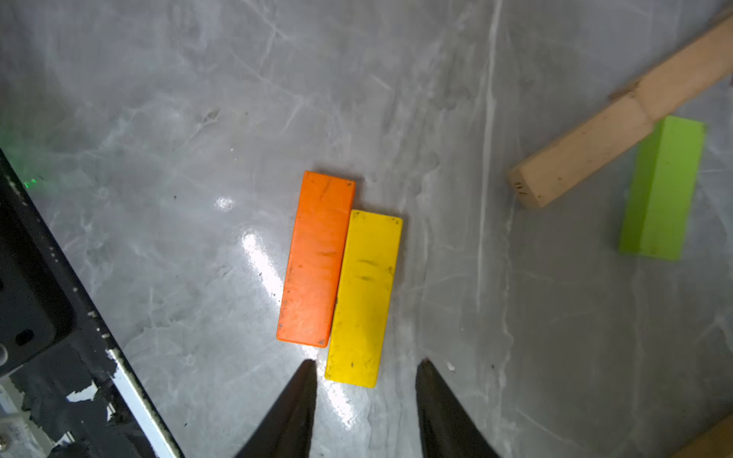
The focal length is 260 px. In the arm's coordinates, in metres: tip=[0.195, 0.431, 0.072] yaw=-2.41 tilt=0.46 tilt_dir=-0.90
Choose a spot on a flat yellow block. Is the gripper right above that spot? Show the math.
Flat yellow block: at (365, 293)
Where the gripper would land: (363, 326)
Gap right in the picture ≈ 0.000 m
Gap up in the picture ≈ 0.017 m
Picture right, in the arm's axes = (cos(yaw), sin(yaw)) = (cos(-2.41), sin(-2.41)) = (-0.744, -0.668)
Picture up, in the arm's axes = (-sin(yaw), cos(yaw)) = (0.668, -0.744)
Move = gap right × picture right + gap up × picture up = 0.000 × (-0.744, -0.668) + 0.017 × (0.668, -0.744) = (0.011, -0.013) m
Goal = tip + move = (0.195, 0.431) + (0.011, -0.013) = (0.206, 0.418) m
Distance to move = √(0.011² + (-0.013)²) = 0.017 m
Lined up (within 0.02 m)? 0.017 < 0.02, so yes
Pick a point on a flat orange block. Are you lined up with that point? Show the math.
Flat orange block: at (317, 258)
Where the gripper would land: (363, 326)
Gap right in the picture ≈ -0.026 m
Gap up in the picture ≈ 0.035 m
Picture right, in the arm's axes = (cos(yaw), sin(yaw)) = (cos(-2.41), sin(-2.41)) = (-0.744, -0.668)
Picture up, in the arm's axes = (-sin(yaw), cos(yaw)) = (0.668, -0.744)
Move = gap right × picture right + gap up × picture up = -0.026 × (-0.744, -0.668) + 0.035 × (0.668, -0.744) = (0.043, -0.009) m
Goal = tip + move = (0.195, 0.431) + (0.043, -0.009) = (0.238, 0.422) m
Distance to move = √(0.043² + (-0.009)²) = 0.044 m
Lined up (within 0.02 m)? 0.044 ≥ 0.02, so no
